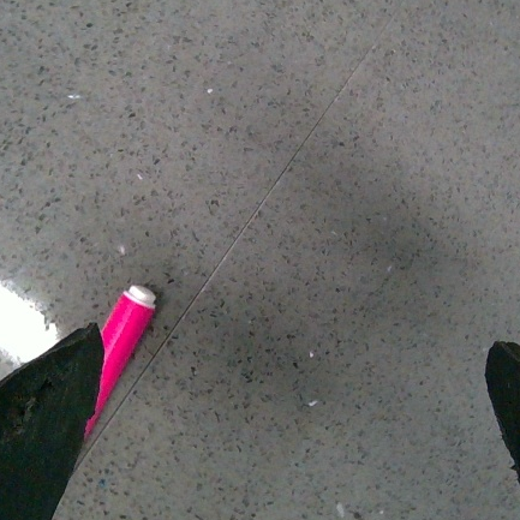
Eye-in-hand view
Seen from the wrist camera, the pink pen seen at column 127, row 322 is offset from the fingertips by 2.5in to the left.
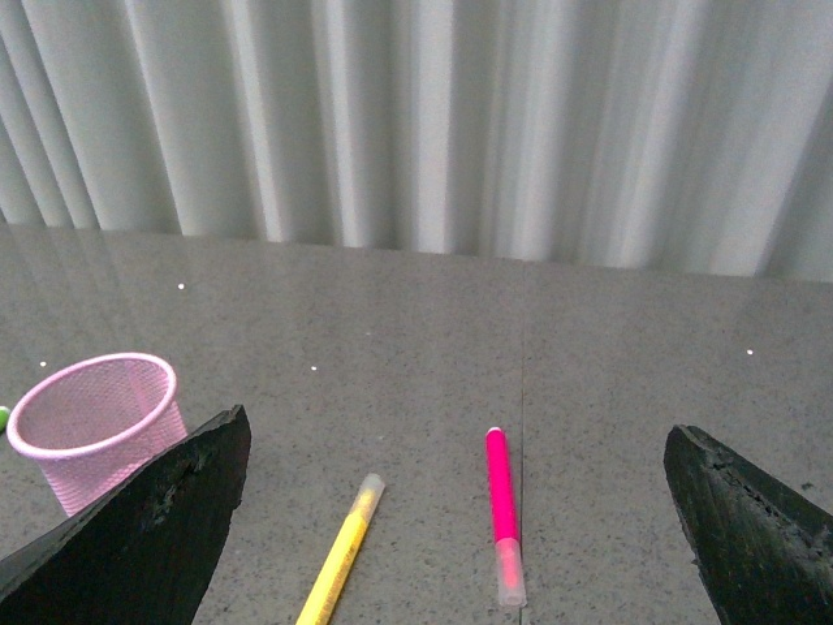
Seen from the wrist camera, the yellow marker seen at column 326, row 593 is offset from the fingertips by 2.3in to the left.
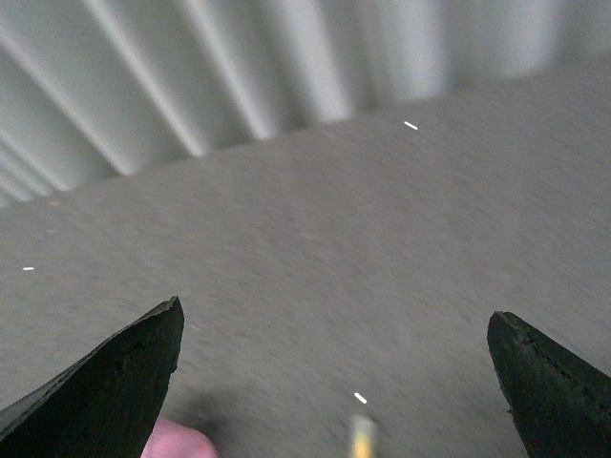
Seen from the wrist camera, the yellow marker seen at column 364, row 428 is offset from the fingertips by 1.3in to the right.
